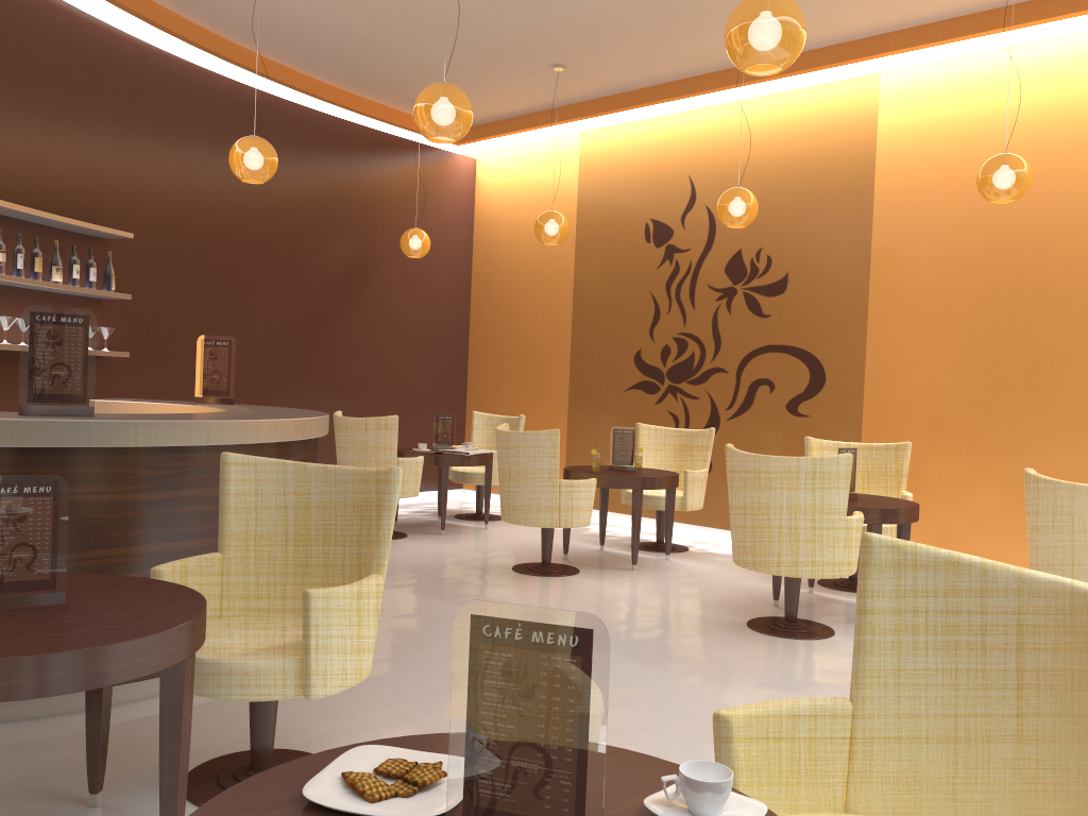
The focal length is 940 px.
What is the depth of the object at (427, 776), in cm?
140.8
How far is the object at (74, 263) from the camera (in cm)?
652.2
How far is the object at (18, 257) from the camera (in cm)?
603.3
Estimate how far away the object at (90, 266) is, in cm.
667.5
